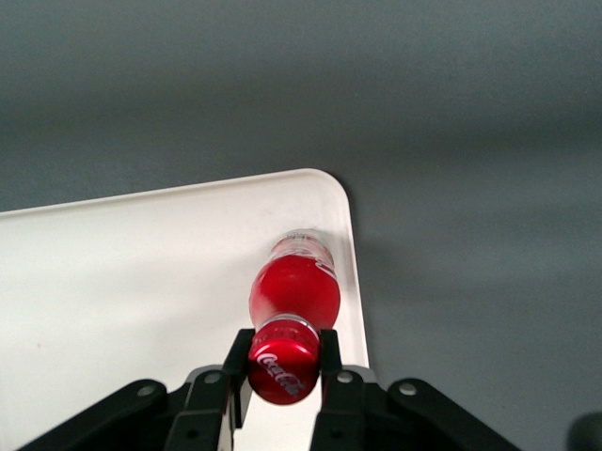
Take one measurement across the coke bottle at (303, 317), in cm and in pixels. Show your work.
Physical span ≈ 4.3 cm
Edges: (250, 316), (335, 318)
Span in the image = √((335 - 250)² + (318 - 316)²) = 85 px
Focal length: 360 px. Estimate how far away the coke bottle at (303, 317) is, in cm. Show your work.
Distance from the camera = focal length × physical span / span in the image = 360 × 4.3 / 85 = 18.2 cm
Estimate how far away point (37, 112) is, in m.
0.32
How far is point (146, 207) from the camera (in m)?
0.32
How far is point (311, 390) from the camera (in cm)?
12.9
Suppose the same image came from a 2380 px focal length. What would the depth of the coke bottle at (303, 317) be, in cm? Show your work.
Distance from the camera = focal length × physical span / span in the image = 2380 × 4.3 / 85 = 120.4 cm
